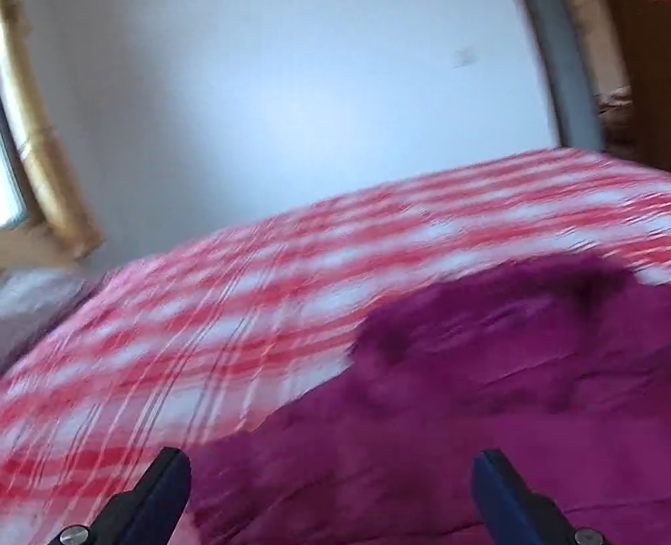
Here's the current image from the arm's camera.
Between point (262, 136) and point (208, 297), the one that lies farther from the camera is point (262, 136).
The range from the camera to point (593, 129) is 3.56 metres.
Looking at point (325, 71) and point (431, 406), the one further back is point (325, 71).
